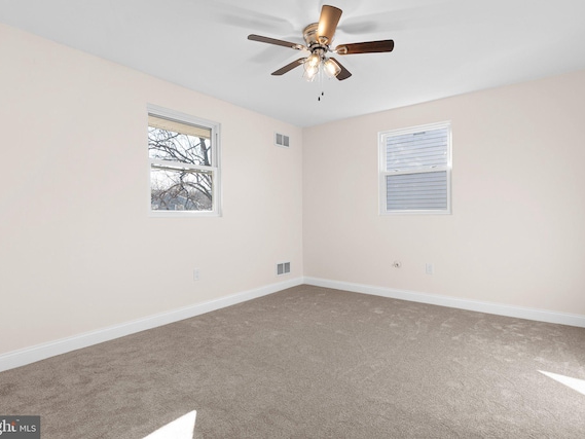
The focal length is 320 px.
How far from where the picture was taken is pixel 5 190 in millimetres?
2477

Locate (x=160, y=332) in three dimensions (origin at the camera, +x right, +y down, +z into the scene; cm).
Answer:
(-130, 112, 323)

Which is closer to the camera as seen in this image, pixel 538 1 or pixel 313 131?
pixel 538 1

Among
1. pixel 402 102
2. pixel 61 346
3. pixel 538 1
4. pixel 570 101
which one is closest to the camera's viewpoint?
pixel 538 1

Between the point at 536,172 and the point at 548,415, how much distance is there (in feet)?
8.36

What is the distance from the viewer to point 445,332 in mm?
3122

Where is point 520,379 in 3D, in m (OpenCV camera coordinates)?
(1.57, 1.10, 2.21)

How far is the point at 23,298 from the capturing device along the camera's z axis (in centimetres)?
256

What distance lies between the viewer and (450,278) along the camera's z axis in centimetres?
399

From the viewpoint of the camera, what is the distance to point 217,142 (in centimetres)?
410

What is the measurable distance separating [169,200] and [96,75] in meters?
1.35

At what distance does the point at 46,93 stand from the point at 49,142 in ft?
1.31

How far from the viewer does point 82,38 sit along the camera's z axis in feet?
8.73

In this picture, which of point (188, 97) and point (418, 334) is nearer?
point (418, 334)

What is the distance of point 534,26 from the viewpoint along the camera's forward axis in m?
2.43

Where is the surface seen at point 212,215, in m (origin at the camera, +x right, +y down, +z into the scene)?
(-0.99, -0.05, 4.04)

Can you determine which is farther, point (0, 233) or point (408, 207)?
point (408, 207)

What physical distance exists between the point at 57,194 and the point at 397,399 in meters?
3.01

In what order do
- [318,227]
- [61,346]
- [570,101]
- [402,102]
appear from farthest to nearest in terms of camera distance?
[318,227] → [402,102] → [570,101] → [61,346]

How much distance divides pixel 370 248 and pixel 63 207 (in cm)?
364

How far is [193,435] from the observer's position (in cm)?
170

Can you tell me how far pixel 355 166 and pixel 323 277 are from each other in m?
1.82

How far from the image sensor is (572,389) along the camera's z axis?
2.08m
